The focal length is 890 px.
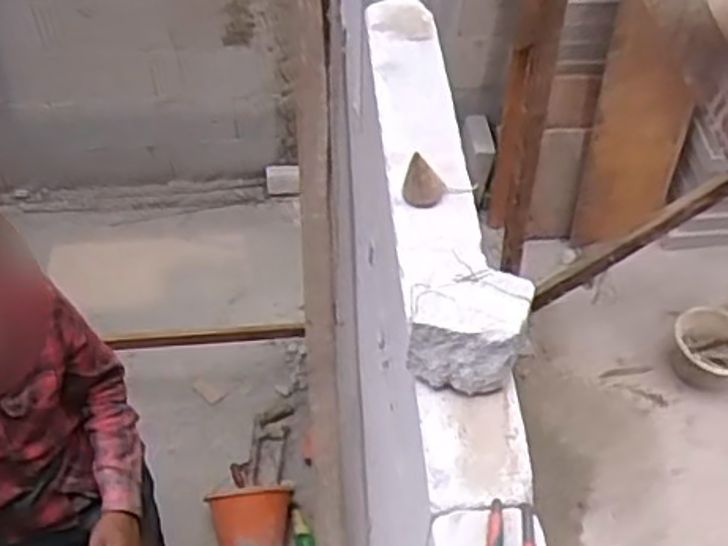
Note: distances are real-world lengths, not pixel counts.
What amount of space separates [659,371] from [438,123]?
7.194 ft

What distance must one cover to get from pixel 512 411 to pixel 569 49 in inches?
85.32

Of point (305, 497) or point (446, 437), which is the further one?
point (305, 497)

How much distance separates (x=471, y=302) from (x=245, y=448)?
2.100 meters

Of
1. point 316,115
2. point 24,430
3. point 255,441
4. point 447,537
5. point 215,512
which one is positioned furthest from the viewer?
point 255,441

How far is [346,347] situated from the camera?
1.772 metres

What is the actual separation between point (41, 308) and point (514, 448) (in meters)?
1.009

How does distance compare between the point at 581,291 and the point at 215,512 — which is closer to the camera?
the point at 215,512

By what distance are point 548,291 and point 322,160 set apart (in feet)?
4.674

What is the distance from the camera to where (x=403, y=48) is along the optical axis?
0.916 meters

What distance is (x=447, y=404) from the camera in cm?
64.7

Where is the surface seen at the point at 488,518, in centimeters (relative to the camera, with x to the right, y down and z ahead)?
(8.3, 16.4, 59.3)

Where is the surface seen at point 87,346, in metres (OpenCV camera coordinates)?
(-0.462, 0.123, 1.497)

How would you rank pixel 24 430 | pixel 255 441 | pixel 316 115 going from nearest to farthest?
pixel 316 115 < pixel 24 430 < pixel 255 441

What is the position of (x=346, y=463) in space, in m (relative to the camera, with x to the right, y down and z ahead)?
(-0.028, 0.310, 1.453)

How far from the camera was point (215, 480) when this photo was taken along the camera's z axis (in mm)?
2551

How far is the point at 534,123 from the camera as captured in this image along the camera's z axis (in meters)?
2.195

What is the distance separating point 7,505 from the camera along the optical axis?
151.9cm

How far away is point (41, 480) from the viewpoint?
155.4 cm

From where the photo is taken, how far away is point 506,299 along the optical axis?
639mm

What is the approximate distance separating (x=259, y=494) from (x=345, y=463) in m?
0.963

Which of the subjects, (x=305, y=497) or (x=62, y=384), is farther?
(x=305, y=497)

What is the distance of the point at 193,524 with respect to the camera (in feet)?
8.046
